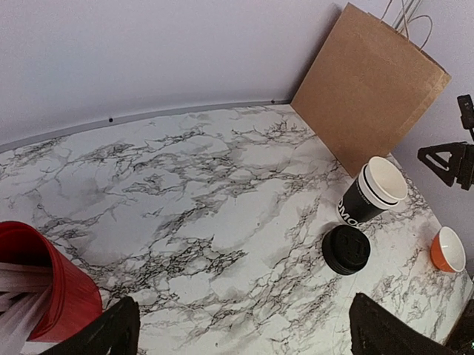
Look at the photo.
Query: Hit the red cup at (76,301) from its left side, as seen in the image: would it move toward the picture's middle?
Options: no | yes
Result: yes
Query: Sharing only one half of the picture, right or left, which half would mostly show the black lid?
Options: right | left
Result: right
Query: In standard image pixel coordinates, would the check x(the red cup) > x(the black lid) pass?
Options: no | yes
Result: no
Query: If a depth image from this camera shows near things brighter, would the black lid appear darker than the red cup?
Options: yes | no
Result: yes
